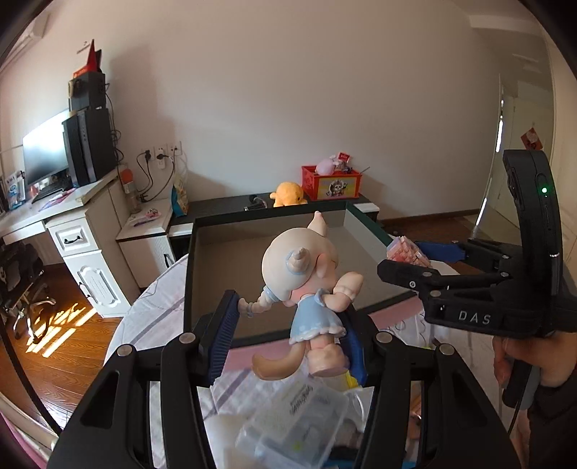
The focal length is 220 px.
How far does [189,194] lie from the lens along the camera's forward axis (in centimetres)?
125.3

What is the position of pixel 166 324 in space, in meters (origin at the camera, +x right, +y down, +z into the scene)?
(-0.142, 0.106, 0.230)

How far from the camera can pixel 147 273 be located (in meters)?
1.033

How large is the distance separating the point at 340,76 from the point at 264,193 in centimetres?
90.5

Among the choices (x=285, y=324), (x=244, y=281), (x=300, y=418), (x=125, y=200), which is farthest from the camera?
(x=125, y=200)

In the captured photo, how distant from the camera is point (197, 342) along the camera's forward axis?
0.073m

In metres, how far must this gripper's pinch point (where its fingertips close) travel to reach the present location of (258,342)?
0.072

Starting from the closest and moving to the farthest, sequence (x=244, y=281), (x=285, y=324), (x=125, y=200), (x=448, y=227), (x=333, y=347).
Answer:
(x=333, y=347) → (x=285, y=324) → (x=244, y=281) → (x=125, y=200) → (x=448, y=227)

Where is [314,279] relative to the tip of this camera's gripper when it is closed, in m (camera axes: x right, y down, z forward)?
(0.014, -0.016, -0.031)

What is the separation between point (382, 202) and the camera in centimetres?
167.6

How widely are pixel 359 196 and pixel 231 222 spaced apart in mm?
1163

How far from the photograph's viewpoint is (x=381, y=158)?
57.46 inches

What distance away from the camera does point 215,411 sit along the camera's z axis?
151 mm

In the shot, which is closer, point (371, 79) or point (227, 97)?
point (227, 97)

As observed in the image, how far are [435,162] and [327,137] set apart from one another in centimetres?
116.2

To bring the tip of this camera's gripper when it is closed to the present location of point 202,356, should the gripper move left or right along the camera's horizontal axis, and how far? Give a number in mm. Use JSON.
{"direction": "left", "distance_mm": 29}

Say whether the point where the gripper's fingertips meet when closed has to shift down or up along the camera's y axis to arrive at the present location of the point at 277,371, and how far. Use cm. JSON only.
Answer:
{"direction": "down", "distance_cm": 2.2}

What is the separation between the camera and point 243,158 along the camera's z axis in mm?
1230

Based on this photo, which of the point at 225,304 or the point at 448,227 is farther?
the point at 448,227

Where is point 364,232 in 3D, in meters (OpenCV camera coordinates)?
(0.135, -0.008, 0.355)

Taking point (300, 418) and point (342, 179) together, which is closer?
point (300, 418)

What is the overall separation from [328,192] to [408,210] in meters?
1.045

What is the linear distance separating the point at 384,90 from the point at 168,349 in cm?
171.3

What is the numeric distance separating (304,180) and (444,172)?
4.963 feet

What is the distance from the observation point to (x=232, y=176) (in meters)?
1.271

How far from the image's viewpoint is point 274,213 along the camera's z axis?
14.61 inches

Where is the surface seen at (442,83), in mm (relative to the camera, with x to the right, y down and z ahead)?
(1385, -1336, 1195)
